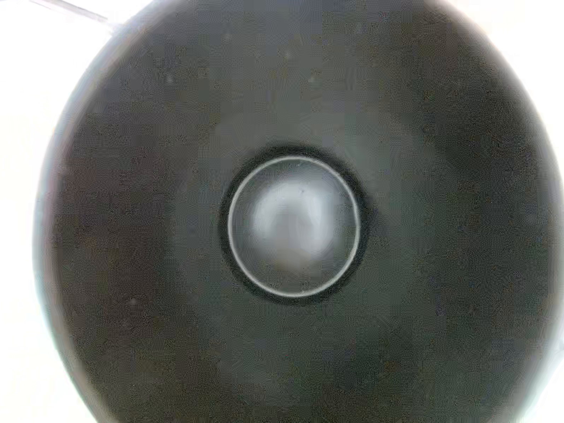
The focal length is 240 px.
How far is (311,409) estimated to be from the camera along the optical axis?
60mm

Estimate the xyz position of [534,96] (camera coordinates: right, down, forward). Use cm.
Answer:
(13.1, -5.6, 12.0)

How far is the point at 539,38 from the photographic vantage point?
11.9 cm

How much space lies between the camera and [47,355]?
15.4 cm

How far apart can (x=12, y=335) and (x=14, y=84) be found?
0.473 ft

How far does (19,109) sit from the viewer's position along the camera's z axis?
0.490 ft

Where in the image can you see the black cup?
(181, 256)

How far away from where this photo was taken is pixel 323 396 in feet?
0.269

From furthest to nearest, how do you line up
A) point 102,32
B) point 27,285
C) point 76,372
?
point 27,285
point 102,32
point 76,372

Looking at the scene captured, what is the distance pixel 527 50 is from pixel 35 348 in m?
0.327

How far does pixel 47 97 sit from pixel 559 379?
331 millimetres

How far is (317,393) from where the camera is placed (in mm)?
84

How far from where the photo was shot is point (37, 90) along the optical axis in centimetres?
14.8

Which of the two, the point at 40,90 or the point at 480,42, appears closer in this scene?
the point at 480,42

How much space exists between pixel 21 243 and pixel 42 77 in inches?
3.69

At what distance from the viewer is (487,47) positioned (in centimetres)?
5.4

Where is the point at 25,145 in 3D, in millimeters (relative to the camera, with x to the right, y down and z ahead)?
(-152, -37, 150)

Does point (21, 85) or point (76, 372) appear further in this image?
point (21, 85)
